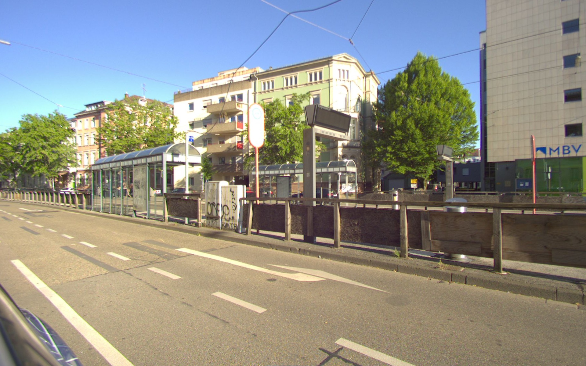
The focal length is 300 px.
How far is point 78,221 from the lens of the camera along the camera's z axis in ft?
44.3

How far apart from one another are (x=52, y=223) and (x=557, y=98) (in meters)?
41.4

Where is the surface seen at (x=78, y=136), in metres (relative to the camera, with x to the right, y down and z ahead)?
(-41.72, -8.85, 60.57)

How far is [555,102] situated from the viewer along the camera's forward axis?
30094 mm

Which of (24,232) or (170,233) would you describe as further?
(24,232)

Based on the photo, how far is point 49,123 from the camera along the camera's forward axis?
185 ft

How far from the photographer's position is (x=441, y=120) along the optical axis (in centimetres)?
2743

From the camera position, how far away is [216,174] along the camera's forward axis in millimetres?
43578

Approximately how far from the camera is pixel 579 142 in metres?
28.9

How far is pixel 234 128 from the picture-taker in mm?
40342

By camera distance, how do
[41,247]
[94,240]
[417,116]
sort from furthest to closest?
1. [417,116]
2. [94,240]
3. [41,247]

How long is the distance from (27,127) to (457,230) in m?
67.4

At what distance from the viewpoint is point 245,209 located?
8.67 meters

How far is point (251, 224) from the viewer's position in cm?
833

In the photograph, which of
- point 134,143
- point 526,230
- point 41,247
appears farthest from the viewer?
point 134,143

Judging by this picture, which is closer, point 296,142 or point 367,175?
point 296,142

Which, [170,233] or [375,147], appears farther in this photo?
[375,147]

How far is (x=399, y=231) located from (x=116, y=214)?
13.6m

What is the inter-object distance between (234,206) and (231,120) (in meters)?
36.2

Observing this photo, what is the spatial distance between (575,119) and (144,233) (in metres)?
38.2

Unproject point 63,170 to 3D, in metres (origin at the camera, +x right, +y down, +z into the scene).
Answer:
(-46.52, -2.41, 63.11)

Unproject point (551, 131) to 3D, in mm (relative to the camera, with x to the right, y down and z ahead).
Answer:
(26144, -4822, 30206)

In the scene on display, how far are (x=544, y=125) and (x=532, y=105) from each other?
7.48ft
